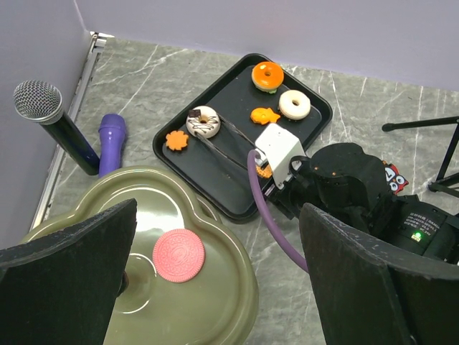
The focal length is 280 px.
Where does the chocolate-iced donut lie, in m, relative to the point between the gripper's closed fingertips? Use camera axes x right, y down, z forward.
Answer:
[-0.041, -0.120, 0.407]
